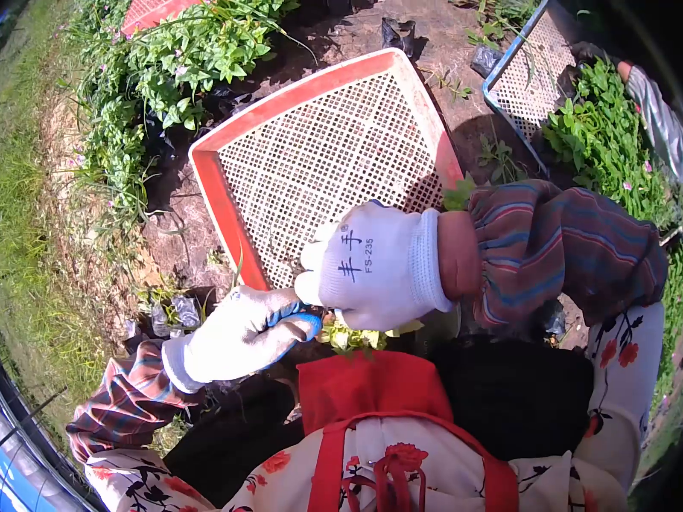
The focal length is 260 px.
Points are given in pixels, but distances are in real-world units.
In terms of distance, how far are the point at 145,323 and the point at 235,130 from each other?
0.559 metres

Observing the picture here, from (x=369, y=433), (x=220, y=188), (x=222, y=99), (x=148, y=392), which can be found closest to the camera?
(x=148, y=392)

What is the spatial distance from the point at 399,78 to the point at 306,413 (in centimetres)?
57.0

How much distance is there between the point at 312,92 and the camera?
0.383 meters

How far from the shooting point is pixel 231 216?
465 mm

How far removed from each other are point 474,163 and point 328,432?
0.465m

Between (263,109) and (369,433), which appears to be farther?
(263,109)

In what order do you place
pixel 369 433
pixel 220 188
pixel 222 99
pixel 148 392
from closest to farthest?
pixel 148 392
pixel 369 433
pixel 222 99
pixel 220 188

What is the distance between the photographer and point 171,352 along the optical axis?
0.583ft

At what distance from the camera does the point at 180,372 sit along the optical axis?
17.0cm

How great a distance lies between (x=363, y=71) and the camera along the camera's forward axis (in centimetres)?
36.2

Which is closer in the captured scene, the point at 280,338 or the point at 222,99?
the point at 280,338

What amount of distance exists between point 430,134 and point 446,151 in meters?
0.054

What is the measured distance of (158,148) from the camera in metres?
0.421

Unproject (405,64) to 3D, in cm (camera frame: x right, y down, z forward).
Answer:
(11.0, -30.5, 32.6)

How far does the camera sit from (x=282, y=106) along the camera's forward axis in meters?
0.403

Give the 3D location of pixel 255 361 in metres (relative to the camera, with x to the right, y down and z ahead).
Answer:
(-0.067, 0.084, 0.188)

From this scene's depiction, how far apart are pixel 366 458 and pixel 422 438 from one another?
0.163 ft

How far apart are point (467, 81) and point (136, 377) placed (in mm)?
639

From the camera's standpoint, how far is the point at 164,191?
1.569ft

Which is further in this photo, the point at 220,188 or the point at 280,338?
the point at 220,188

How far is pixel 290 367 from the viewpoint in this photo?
1.698 feet

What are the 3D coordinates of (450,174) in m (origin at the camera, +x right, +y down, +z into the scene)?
(0.176, -0.131, 0.382)
